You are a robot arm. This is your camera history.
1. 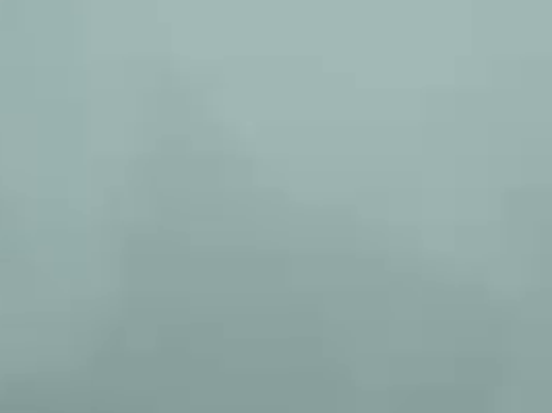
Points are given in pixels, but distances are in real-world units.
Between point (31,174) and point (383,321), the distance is 392 mm.
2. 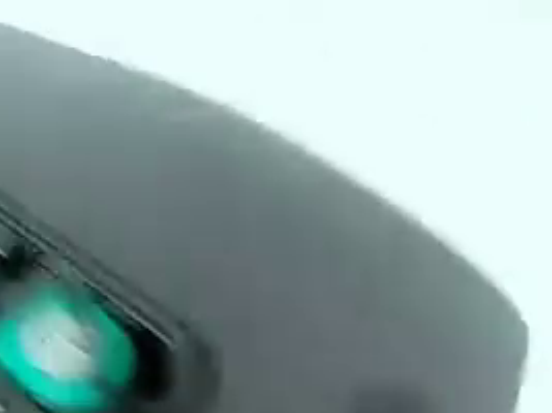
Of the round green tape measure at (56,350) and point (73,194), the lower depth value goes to the round green tape measure at (56,350).
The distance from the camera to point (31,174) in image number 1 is 436 mm.
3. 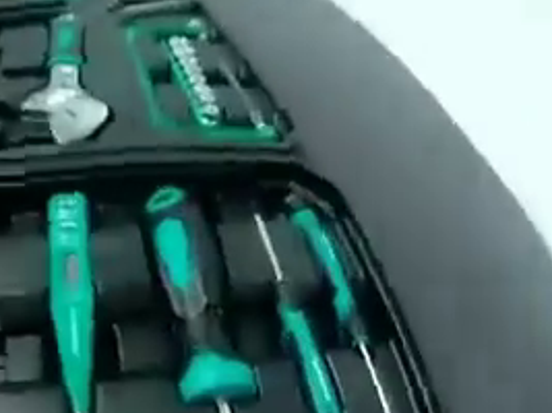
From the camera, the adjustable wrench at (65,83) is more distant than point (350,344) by 78 mm.
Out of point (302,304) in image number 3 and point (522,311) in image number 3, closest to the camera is point (302,304) in image number 3.
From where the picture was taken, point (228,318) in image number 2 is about 246 mm away.
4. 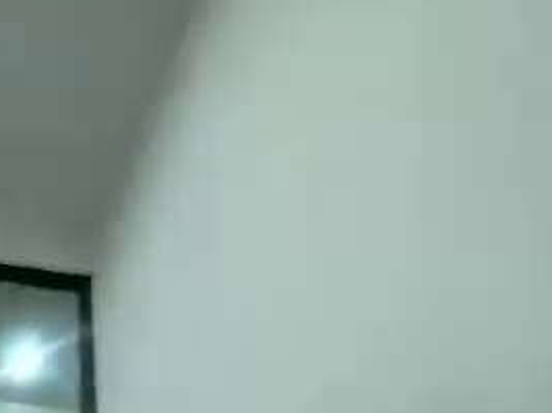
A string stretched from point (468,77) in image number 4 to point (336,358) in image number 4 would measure 338 mm.
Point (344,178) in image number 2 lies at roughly 390 mm from the camera.
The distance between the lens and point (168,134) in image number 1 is 426 mm.
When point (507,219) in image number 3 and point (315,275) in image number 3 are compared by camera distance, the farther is point (507,219) in image number 3.
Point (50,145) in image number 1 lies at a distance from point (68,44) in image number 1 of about 149 mm.
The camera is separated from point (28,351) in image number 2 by 167 mm.
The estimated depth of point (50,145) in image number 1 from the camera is 444 mm.
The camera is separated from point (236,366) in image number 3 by 143 mm.
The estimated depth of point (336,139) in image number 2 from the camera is 396 mm.
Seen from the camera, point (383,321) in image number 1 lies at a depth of 351 mm.
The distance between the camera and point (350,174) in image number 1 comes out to 392 mm.
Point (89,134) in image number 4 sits 1380 mm from the camera.
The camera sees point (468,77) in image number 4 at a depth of 413 mm.
